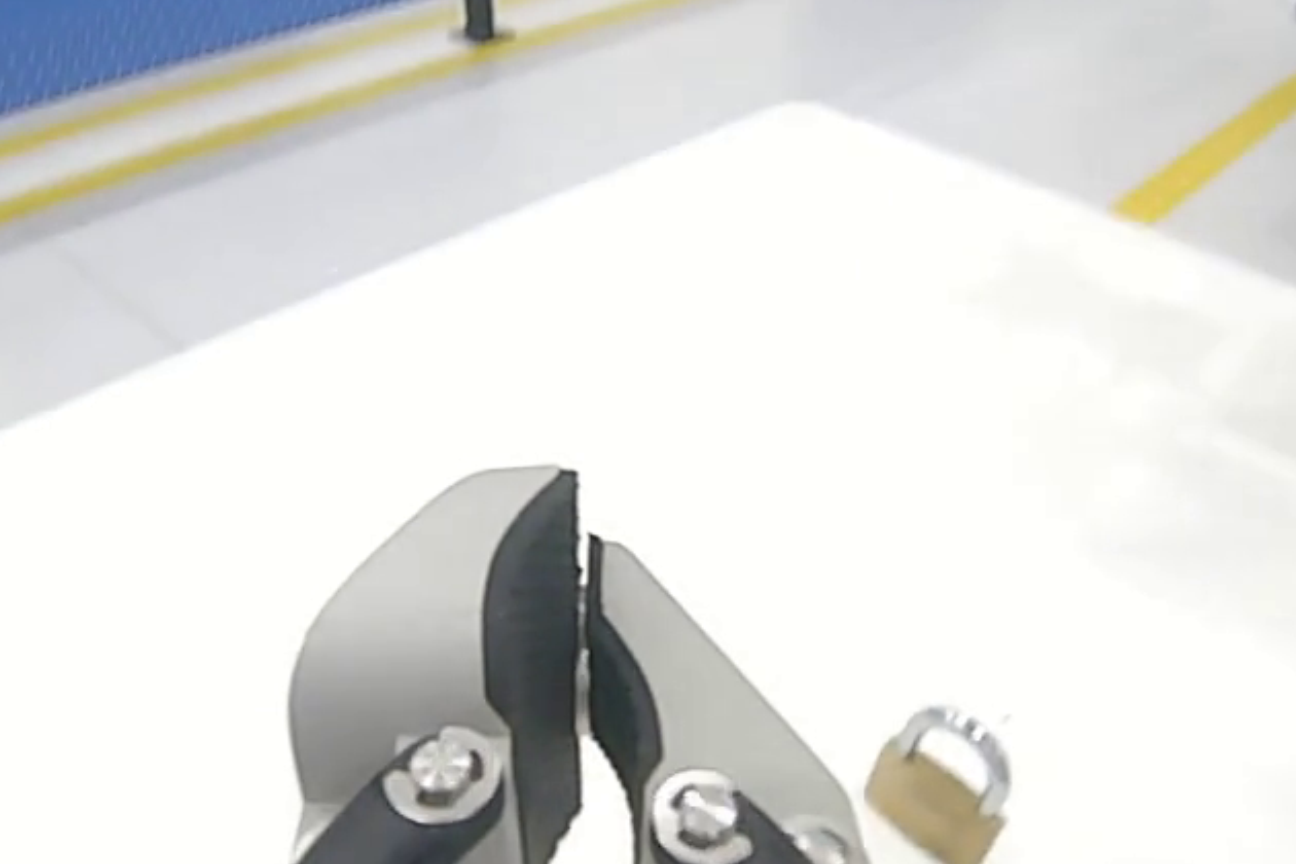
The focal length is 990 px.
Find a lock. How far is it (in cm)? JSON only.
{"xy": [953, 811], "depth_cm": 31.7}
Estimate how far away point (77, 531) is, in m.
0.436
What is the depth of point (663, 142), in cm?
210.5
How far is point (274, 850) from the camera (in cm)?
32.9
